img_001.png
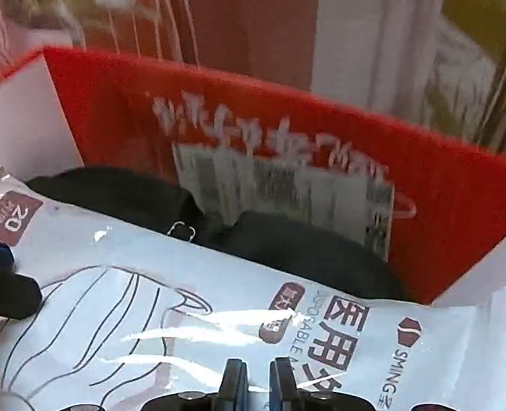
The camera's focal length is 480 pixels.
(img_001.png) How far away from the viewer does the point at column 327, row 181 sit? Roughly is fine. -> approx. 25 centimetres
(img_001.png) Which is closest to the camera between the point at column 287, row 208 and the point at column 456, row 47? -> the point at column 287, row 208
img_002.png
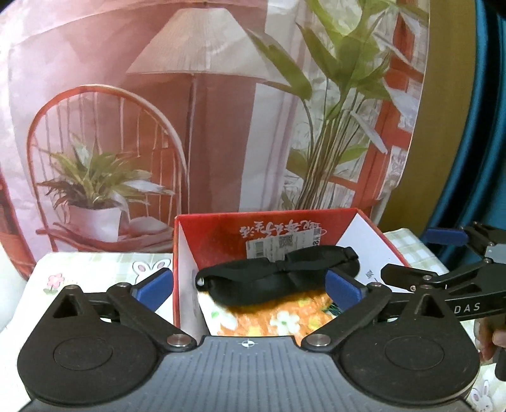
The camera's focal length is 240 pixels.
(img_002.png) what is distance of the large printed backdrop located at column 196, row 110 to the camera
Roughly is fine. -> approx. 36 centimetres
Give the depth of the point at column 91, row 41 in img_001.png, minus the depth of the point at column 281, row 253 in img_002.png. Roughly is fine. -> 9 centimetres
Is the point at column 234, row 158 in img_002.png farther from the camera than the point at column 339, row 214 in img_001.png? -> yes
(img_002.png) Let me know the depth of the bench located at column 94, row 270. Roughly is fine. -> approx. 36 centimetres
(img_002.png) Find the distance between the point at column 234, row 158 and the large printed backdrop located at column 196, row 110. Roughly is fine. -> approx. 12 centimetres
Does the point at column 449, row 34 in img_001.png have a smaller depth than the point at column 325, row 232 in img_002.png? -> yes
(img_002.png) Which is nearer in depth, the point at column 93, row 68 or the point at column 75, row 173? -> the point at column 93, row 68
